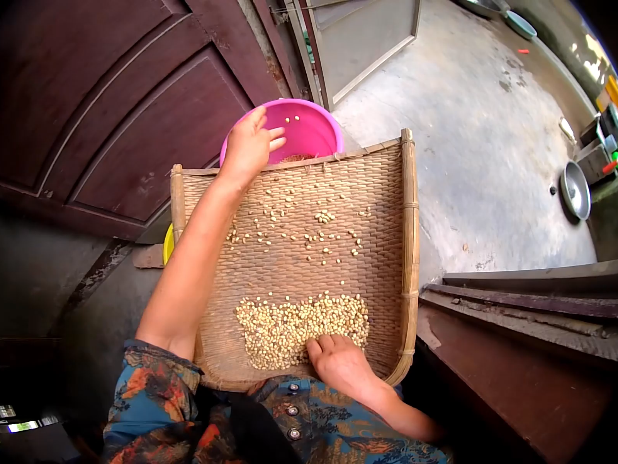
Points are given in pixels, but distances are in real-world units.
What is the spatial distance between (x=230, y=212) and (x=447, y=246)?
2.807ft

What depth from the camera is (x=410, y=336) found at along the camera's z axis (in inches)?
11.33

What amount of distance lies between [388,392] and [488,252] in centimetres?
88.7

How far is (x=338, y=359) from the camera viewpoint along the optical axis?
0.296m

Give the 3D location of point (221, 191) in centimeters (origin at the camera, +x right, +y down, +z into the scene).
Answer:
(-9.9, -4.6, 25.7)

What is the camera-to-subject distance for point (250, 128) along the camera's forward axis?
0.917 ft

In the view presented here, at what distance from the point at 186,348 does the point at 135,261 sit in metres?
0.977

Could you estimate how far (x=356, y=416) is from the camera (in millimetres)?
203

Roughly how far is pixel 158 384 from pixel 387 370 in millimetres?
319

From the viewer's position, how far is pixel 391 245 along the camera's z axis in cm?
36.4

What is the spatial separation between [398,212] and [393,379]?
256 millimetres

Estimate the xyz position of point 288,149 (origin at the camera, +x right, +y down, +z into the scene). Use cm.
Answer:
(-7.4, -30.9, 85.2)

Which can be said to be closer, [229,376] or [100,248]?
[229,376]

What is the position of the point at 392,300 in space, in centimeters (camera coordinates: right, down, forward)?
(13.1, 10.5, 34.3)

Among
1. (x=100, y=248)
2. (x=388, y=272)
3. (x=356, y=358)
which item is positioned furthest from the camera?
(x=100, y=248)

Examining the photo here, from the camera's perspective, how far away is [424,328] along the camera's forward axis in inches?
19.87

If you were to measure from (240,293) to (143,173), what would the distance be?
0.523 meters

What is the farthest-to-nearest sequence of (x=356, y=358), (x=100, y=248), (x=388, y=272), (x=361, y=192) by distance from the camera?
(x=100, y=248)
(x=361, y=192)
(x=388, y=272)
(x=356, y=358)

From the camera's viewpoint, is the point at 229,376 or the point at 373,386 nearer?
the point at 373,386

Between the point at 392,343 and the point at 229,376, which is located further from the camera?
the point at 229,376

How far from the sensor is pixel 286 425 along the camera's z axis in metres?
0.197

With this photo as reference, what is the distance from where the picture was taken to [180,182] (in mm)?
388

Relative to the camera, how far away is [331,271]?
41.2 cm
